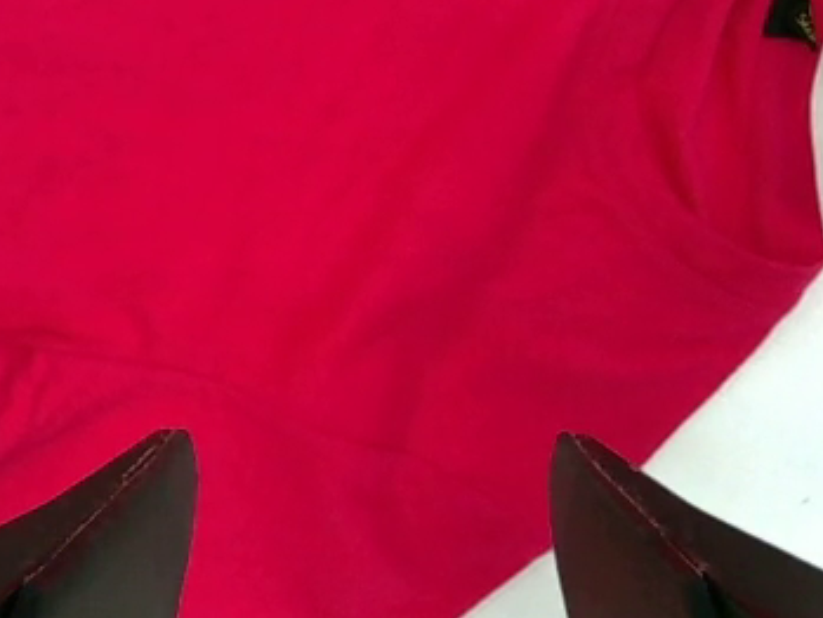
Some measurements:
Q1. Pushing it toward the image centre, which direction does the small dark neck label seen at <788, 20> go: right or left? Return JSON.
A1. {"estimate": "left"}

Q2. With x growing to the right, is centre_x minus the small dark neck label seen at <788, 20>'s x greater than zero? Return JSON.
A2. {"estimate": "no"}

